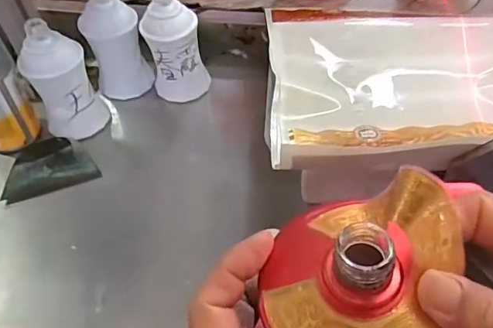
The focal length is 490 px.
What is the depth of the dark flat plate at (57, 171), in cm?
46.0
